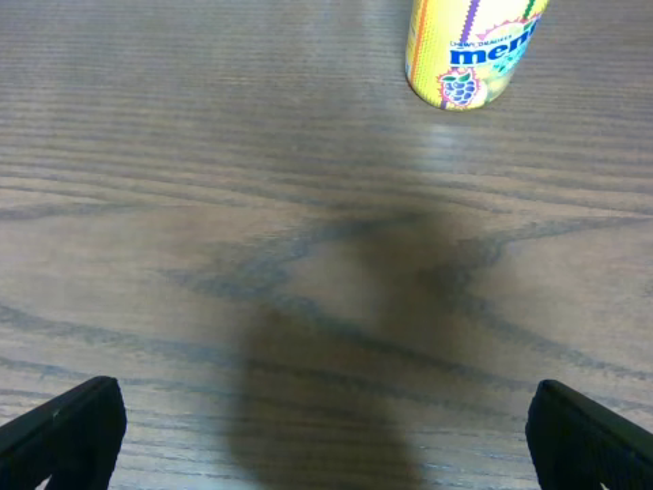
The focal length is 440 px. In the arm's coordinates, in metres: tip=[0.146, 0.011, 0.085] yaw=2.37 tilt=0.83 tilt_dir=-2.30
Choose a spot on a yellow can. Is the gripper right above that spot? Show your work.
Yellow can: at (471, 34)
Where the gripper would land: (331, 408)
Gap right in the picture ≈ 0.061 m
Gap up in the picture ≈ 0.148 m
Picture right, in the arm's axes = (cos(yaw), sin(yaw)) = (cos(2.37), sin(2.37)) = (-0.717, 0.697)
Picture up, in the arm's axes = (-sin(yaw), cos(yaw)) = (-0.697, -0.717)
Move = gap right × picture right + gap up × picture up = 0.061 × (-0.717, 0.697) + 0.148 × (-0.697, -0.717) = (-0.147, -0.064) m
Goal = tip + move = (0.146, 0.011) + (-0.147, -0.064) = (-0.001, -0.053) m
Length of the move = √((-0.147)² + (-0.064)²) = 0.160 m
Lined up (within 0.02 m)? 0.160 ≥ 0.02, so no
